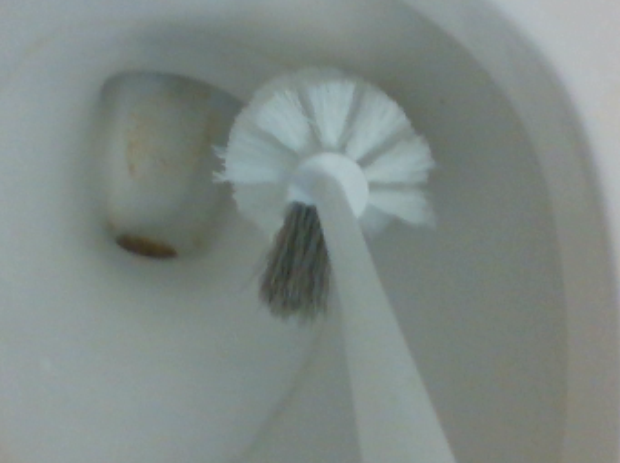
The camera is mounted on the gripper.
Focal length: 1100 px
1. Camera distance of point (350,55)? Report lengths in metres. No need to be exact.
0.43 metres
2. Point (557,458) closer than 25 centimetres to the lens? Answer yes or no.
no
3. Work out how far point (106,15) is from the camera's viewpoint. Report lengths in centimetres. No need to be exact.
45 centimetres
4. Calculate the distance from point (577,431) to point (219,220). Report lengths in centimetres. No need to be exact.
25 centimetres
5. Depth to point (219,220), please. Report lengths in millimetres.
550 millimetres
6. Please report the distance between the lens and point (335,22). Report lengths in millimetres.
413 millimetres
